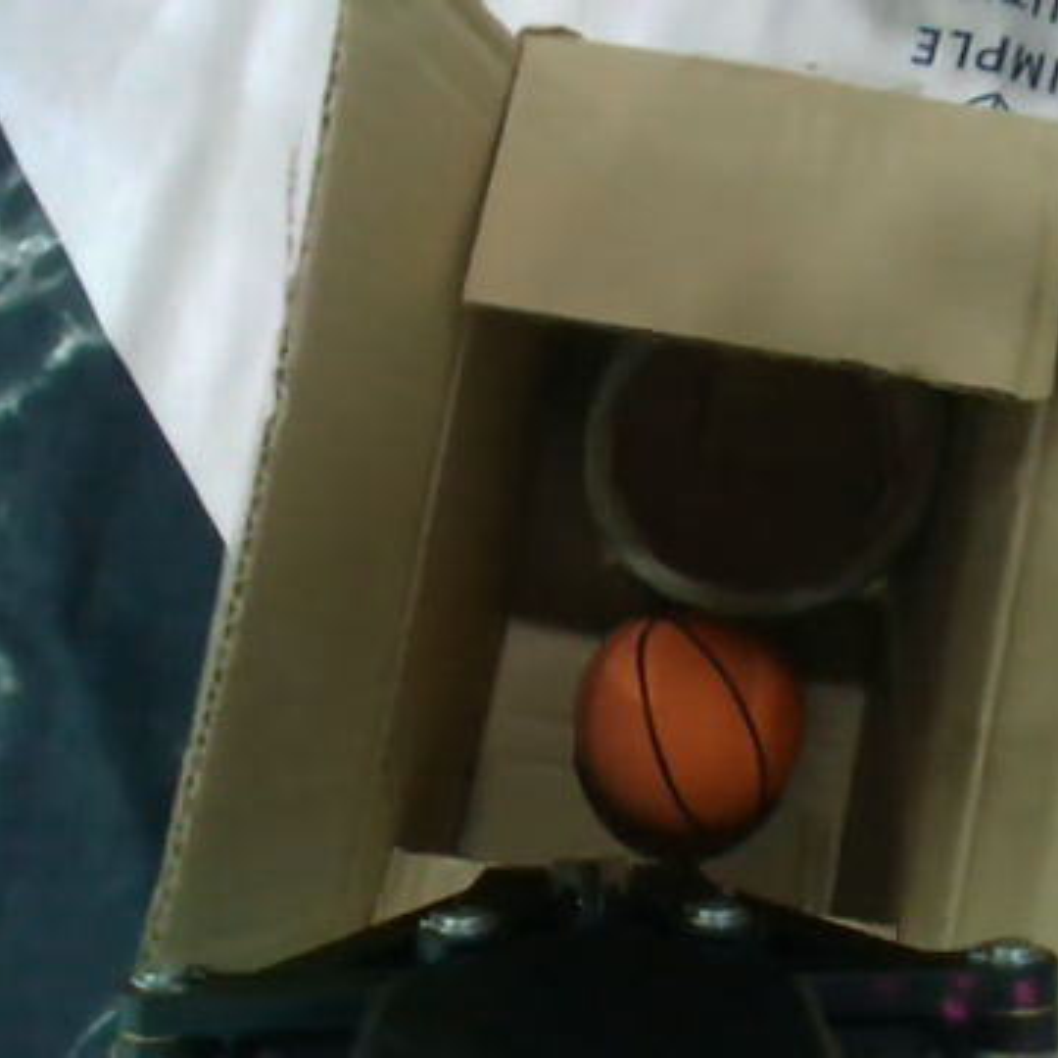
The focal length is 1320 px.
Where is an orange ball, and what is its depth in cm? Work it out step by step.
Pixel: (686, 718)
Endpoints: (577, 737), (800, 737)
Span in pixels = 800 − 577 = 223 px
Physical span ≈ 5.5 cm
Depth = focal length × physical span ÷ span in pixels = 1320 × 5.5 ÷ 223 = 32.6 cm
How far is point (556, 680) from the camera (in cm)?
37.5
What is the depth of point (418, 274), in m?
0.234
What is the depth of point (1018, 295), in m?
0.229
